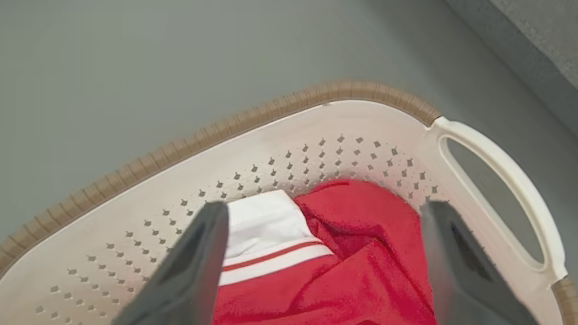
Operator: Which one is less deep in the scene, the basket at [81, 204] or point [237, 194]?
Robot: the basket at [81, 204]
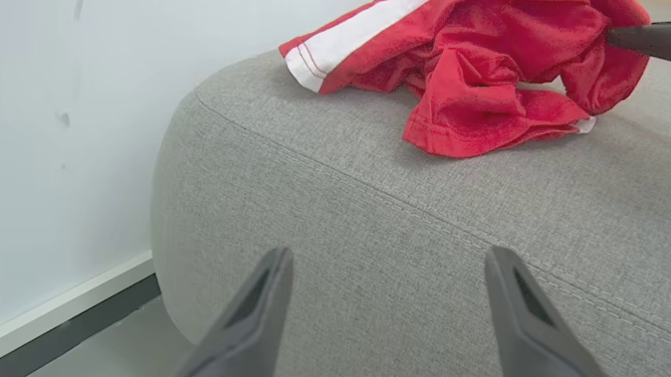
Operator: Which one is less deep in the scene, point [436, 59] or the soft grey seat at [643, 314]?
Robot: the soft grey seat at [643, 314]
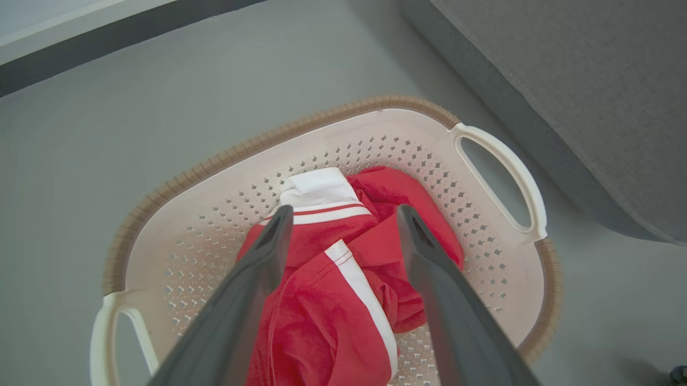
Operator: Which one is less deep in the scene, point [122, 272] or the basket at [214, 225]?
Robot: point [122, 272]
